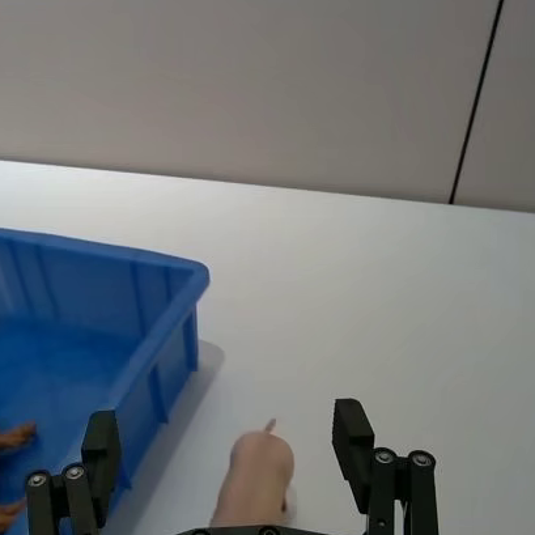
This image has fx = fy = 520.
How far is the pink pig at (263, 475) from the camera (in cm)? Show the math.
Actual size ≈ 2.9 cm
Edge pixels: (228, 470), (291, 479)
Size in pixels = √((291 − 228)² + (479 − 470)²) = 64 px
Depth = focal length × actual size ÷ size in pixels = 520 × 2.9 ÷ 64 = 23.6 cm
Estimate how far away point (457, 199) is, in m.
0.522
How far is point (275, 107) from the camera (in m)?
0.528
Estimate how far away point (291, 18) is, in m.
0.476
